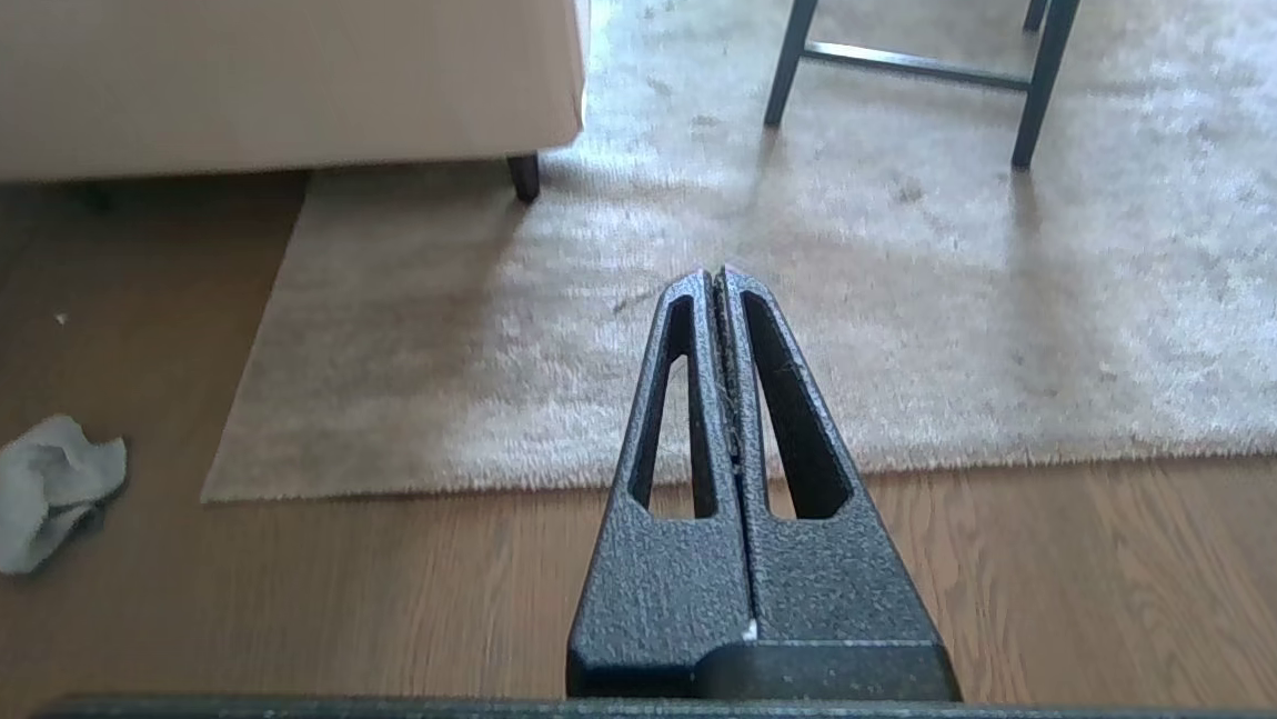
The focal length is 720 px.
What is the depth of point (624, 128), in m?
1.122
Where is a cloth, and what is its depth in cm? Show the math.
Position in the image: (50, 489)
Edges: (4, 447), (78, 522)
Span in the image = √((78 − 4)² + (522 − 447)²) = 105 px
Physical span ≈ 10.7 cm
Depth = focal length × physical span ÷ span in the image = 720 × 10.7 ÷ 105 = 73.4 cm
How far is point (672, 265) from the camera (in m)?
0.946
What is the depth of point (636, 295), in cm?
93.0
